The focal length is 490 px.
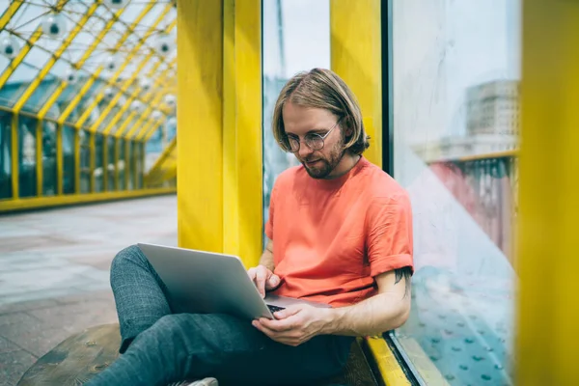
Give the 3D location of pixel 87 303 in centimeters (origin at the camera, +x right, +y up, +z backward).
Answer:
(-163, -89, -395)

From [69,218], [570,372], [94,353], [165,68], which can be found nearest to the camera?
[570,372]

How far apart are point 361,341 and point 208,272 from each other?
1032 millimetres

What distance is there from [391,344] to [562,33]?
1.85 metres

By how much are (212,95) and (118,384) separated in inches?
86.2

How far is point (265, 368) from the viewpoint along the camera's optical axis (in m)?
1.46

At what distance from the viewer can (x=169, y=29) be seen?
1438 centimetres

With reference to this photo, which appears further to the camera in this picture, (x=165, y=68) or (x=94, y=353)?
(x=165, y=68)

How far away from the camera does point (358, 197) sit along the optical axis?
1606 millimetres

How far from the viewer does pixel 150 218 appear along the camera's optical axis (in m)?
11.4

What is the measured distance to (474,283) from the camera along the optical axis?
1448 mm

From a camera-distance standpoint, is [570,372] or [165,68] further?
[165,68]

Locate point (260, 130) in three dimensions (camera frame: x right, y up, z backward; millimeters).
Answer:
(-173, 366, -2895)

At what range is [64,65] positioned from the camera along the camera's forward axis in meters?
13.9

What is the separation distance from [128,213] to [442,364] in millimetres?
12350

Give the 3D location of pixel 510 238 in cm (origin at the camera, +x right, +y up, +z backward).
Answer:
(51, -10, -112)

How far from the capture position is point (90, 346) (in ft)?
6.65

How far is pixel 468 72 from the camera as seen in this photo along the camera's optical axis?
4.53 feet

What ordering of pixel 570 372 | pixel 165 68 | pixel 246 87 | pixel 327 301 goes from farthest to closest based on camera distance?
pixel 165 68 → pixel 246 87 → pixel 327 301 → pixel 570 372

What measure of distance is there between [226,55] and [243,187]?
0.85 meters

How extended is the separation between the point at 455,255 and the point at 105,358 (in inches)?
53.8

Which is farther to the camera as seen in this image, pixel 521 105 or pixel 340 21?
pixel 340 21

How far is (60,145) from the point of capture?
16.4 m
